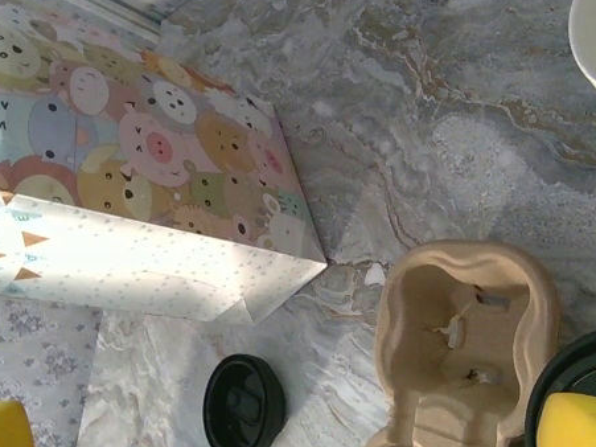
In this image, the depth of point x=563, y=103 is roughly 32.1 centimetres.
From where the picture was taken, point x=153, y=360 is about 62.9 centimetres away.
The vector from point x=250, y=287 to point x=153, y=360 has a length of 26.9 centimetres.
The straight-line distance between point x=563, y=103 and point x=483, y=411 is 19.1 centimetres.
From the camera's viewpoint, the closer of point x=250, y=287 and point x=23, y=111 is point x=23, y=111.
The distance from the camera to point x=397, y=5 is 45.0 centimetres.
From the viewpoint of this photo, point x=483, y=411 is 27.6 centimetres away.
